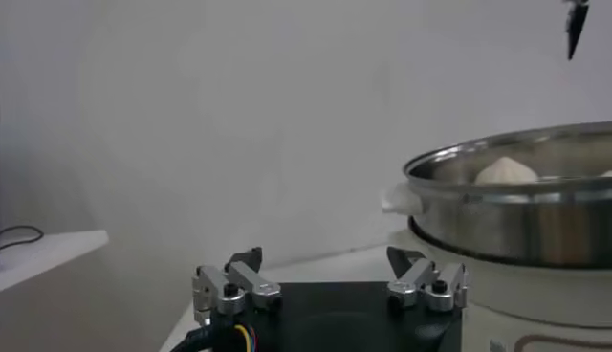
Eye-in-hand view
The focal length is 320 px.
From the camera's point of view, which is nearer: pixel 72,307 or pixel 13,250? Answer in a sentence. In this photo, of pixel 72,307 and pixel 13,250, the one closer to the camera is pixel 13,250.
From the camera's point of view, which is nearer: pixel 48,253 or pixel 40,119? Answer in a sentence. In this photo, of pixel 48,253 and pixel 40,119, the one closer to the camera is pixel 48,253.
